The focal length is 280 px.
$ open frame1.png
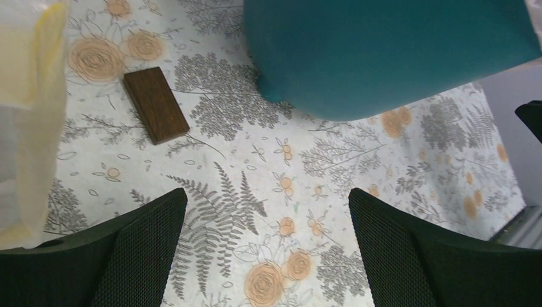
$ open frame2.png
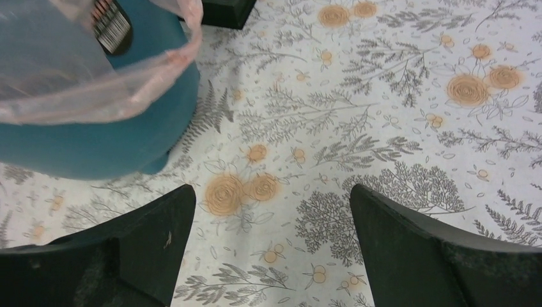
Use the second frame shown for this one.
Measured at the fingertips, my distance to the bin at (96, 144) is 153 millimetres.
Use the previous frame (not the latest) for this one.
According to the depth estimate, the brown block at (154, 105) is 220 millimetres from the camera.
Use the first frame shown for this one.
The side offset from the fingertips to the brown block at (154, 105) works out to 92 millimetres left.
